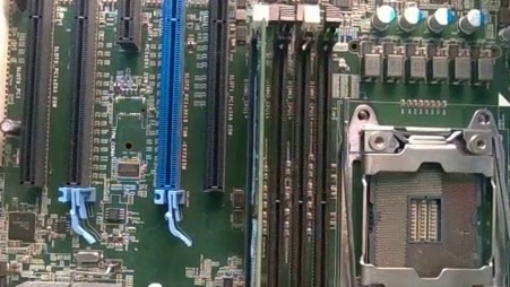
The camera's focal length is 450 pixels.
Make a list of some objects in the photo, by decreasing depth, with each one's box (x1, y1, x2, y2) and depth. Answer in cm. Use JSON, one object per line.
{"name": "cylindrical capacitor", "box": [371, 5, 396, 32], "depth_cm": 20.2}
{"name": "cylindrical capacitor", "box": [426, 7, 453, 34], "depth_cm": 20.2}
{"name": "cylindrical capacitor", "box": [398, 6, 421, 33], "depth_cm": 20.2}

